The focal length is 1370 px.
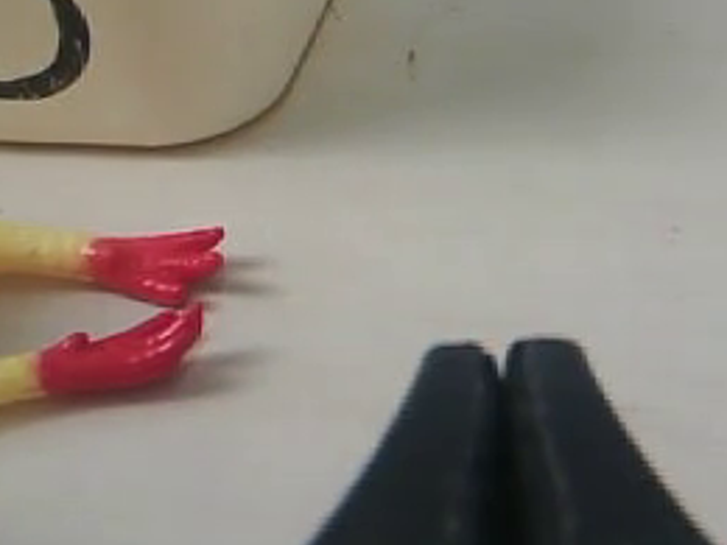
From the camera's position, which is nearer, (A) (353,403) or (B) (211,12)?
(A) (353,403)

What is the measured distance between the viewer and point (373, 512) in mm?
91

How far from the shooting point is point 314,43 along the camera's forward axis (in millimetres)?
555

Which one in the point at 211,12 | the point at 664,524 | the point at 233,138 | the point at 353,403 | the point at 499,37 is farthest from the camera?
the point at 499,37

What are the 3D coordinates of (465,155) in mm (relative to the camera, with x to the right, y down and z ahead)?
(36, -41, 484)

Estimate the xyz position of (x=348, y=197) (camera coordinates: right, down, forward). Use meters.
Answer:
(-0.005, -0.025, 0.469)

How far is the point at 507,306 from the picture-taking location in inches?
16.50

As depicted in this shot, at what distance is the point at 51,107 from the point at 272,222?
9.3cm

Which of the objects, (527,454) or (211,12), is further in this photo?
(211,12)

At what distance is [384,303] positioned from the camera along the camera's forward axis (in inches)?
16.75

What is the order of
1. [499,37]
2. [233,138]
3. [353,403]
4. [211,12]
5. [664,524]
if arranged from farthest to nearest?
[499,37] > [233,138] > [211,12] > [353,403] > [664,524]

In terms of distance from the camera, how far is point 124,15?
0.458m

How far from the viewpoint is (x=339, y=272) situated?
43.8cm

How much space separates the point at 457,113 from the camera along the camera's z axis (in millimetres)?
506

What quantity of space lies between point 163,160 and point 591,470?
0.416m

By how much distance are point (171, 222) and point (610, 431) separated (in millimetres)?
377

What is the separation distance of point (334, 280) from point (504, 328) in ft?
0.190

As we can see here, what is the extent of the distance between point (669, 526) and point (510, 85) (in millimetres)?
441

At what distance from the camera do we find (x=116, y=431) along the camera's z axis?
0.395 m

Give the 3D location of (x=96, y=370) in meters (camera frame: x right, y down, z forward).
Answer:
(-0.072, 0.026, 0.394)

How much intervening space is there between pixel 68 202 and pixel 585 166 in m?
0.177

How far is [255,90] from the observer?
0.501 meters

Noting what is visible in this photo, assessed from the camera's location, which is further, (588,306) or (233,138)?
(233,138)
